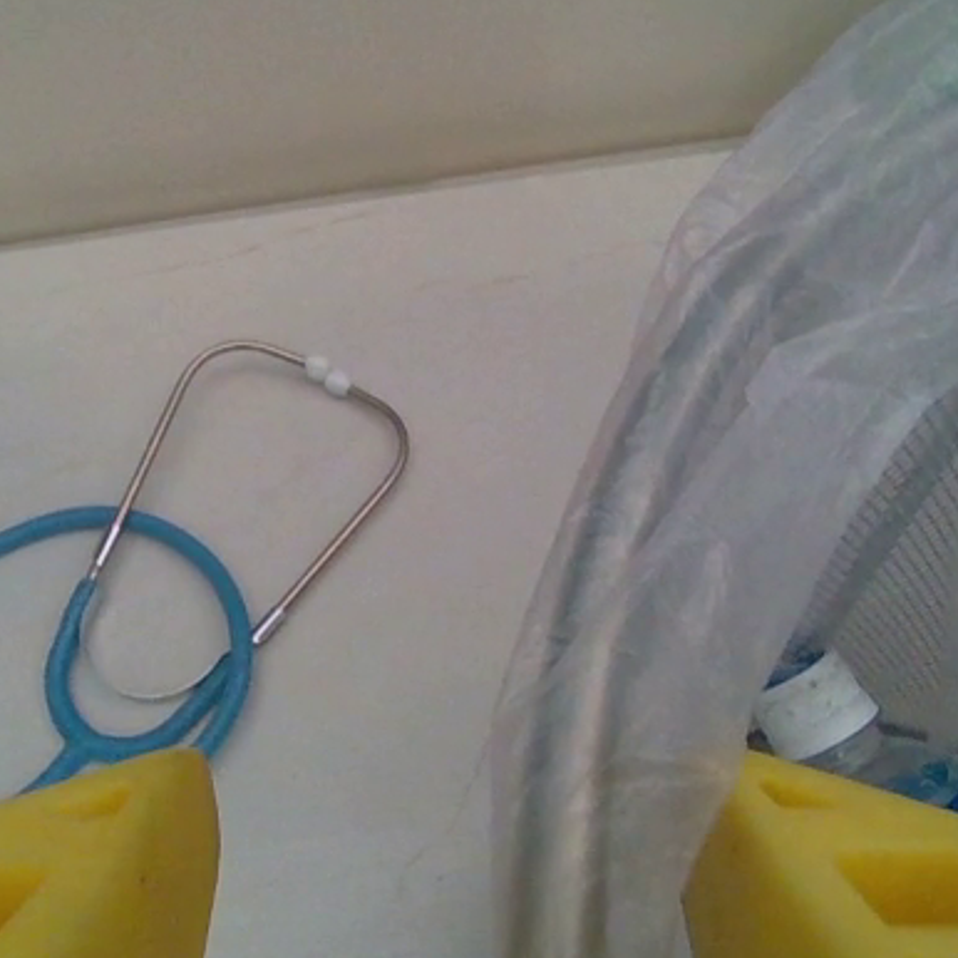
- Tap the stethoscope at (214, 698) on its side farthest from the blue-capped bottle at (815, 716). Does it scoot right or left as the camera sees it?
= right
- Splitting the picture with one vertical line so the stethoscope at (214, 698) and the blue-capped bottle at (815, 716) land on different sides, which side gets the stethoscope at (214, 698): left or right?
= left
